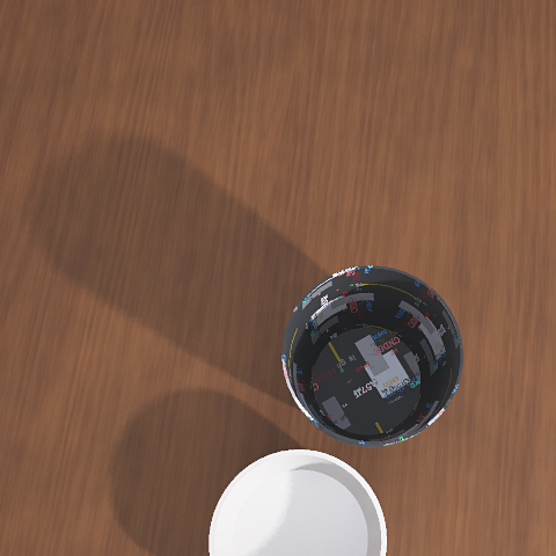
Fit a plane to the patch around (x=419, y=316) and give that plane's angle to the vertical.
8°

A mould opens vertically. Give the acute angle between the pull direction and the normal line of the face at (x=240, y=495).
77°

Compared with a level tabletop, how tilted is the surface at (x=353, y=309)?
78°

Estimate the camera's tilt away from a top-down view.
16°

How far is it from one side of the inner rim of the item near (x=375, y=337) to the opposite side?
8.2 cm

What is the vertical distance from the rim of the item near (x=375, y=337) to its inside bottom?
7.9 cm

